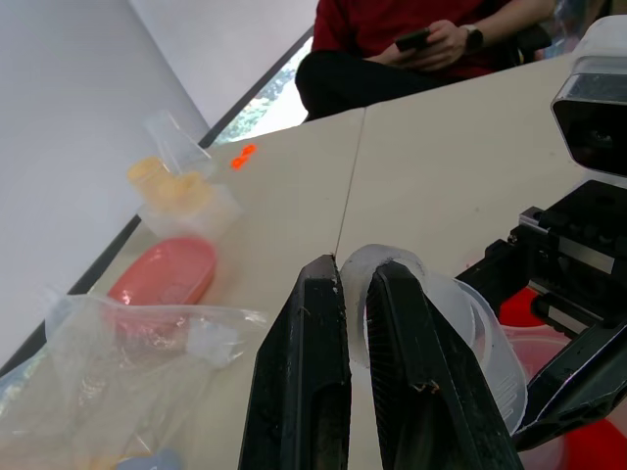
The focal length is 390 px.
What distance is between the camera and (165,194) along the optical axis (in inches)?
20.00

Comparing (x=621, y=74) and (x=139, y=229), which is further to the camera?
(x=139, y=229)

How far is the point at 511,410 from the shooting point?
4.18 inches

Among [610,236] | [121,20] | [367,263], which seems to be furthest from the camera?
[121,20]

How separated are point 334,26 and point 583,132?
1.05m

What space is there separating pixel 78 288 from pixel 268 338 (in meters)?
0.72

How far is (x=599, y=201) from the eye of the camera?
0.505 feet

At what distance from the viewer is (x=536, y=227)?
16.9 centimetres

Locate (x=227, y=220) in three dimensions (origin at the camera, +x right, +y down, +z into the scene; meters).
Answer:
(-0.114, -0.022, 0.519)

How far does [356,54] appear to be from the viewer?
1.09 m

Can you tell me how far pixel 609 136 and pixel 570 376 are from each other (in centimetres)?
7.8

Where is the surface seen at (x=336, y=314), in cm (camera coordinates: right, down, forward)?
(0.4, 1.4, 7.1)

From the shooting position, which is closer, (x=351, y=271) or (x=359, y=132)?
(x=351, y=271)

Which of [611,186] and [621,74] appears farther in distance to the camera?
[611,186]

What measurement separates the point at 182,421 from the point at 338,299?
314 millimetres

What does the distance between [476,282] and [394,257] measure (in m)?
0.10

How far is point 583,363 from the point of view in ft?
0.38

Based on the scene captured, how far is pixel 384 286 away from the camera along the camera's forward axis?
79 millimetres

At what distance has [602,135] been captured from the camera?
4.97 inches

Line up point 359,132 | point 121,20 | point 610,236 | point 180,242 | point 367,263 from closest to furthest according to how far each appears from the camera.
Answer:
point 367,263 → point 610,236 → point 180,242 → point 359,132 → point 121,20

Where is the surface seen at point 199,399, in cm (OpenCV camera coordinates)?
(-10.2, 14.5, 34.4)

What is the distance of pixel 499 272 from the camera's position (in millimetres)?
178

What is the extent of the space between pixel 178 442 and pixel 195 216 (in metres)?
0.26
